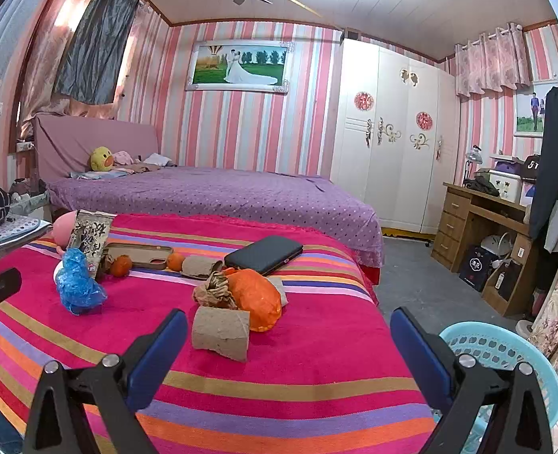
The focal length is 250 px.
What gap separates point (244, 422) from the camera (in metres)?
0.150

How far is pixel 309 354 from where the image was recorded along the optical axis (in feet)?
0.764

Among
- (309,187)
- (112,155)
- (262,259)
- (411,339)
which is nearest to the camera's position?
(411,339)

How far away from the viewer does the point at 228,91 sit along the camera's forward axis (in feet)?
9.062

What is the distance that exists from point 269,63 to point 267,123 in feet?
2.702

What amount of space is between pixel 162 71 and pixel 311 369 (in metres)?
3.721

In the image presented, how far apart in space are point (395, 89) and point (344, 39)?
78.5 cm

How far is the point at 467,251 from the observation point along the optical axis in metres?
1.605

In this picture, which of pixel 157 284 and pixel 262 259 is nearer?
pixel 157 284

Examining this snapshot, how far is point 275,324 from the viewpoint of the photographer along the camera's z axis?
279mm

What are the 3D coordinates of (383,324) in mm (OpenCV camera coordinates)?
(144, 133, 300)

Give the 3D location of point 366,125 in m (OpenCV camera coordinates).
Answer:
(0.902, -1.068, 2.301)

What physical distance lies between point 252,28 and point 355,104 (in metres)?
1.803

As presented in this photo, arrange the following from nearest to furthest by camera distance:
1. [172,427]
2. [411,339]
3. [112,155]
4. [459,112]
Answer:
[411,339]
[172,427]
[112,155]
[459,112]

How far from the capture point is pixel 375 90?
2194mm

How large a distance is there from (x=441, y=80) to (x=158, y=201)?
318.7 cm

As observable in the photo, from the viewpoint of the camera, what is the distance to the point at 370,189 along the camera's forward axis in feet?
8.155

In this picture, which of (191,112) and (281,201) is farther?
(191,112)

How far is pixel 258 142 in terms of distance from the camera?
296.0 centimetres

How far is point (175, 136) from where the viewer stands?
2.918 m

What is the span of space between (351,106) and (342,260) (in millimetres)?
2287

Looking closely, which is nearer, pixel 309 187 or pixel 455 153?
pixel 309 187

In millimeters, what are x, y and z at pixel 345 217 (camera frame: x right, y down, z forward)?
(311, -46, 1134)
